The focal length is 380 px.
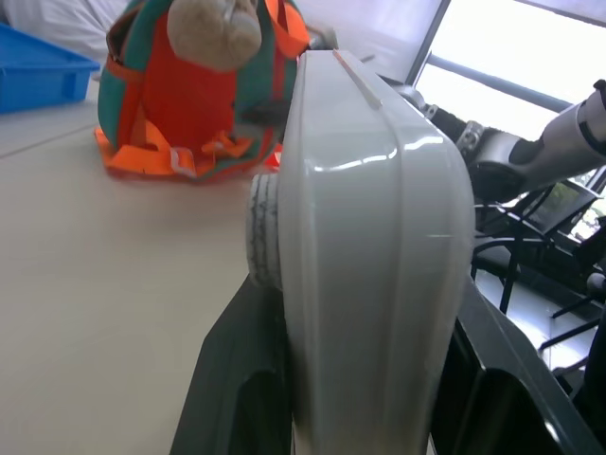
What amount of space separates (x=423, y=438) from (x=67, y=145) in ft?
1.31

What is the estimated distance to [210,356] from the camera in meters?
0.06

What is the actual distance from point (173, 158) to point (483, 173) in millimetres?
318

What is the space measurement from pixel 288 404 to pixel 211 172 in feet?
1.17

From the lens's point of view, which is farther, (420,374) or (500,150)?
(500,150)

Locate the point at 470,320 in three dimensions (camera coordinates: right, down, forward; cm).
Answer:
(2.8, 1.5, 6.2)

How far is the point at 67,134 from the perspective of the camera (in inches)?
14.57

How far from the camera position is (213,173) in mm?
395

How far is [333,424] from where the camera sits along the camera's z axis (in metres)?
0.06

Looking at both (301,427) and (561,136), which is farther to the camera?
(561,136)

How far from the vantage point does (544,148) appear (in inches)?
14.51

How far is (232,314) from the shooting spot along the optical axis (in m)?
0.07

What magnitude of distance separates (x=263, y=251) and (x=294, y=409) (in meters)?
0.03

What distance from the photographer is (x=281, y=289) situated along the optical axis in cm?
6.9

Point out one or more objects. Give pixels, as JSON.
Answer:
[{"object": "box", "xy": [370, 238]}]

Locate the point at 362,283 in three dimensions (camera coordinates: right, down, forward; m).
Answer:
(0.009, 0.008, 0.058)

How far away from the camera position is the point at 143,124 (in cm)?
37.6
